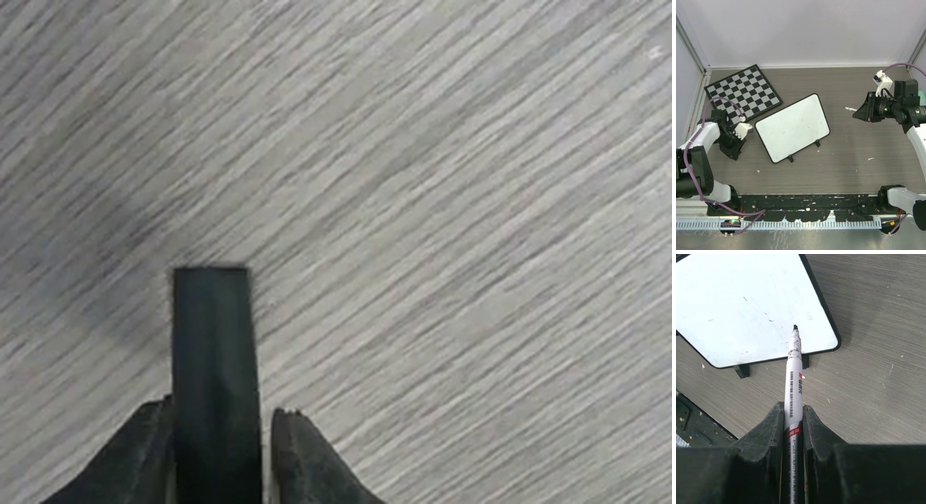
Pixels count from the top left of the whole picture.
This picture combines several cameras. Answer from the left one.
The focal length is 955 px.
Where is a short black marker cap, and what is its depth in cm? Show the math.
Pixel: (214, 353)
Endpoints: (173, 432), (260, 428)
Apparent size = √((260 - 173)² + (432 - 428)²) = 87 px
Real size ≈ 1.2 cm
Depth = focal length · real size / apparent size = 955 · 1.2 / 87 = 13.2 cm
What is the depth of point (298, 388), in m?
0.171
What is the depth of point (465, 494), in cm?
19.6
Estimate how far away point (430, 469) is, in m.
0.190
